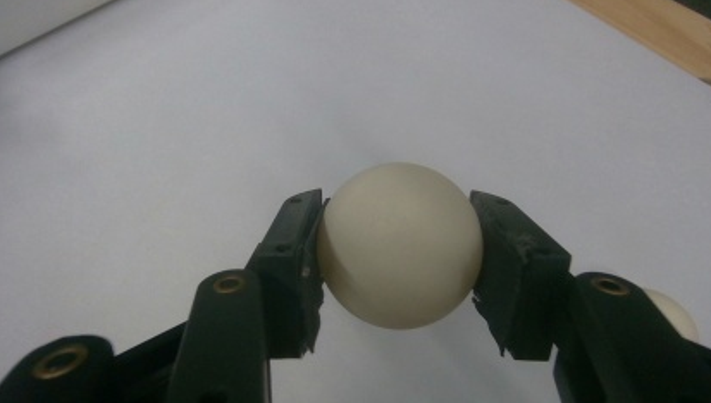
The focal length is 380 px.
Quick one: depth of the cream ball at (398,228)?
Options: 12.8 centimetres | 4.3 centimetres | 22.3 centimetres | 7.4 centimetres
7.4 centimetres
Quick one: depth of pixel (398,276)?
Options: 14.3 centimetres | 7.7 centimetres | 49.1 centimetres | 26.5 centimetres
7.7 centimetres
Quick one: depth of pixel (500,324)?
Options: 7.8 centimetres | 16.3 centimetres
7.8 centimetres
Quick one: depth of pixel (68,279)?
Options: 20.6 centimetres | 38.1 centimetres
20.6 centimetres
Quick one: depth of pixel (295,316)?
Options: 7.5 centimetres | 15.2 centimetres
7.5 centimetres
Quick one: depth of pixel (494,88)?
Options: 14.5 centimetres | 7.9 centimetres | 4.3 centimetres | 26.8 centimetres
26.8 centimetres
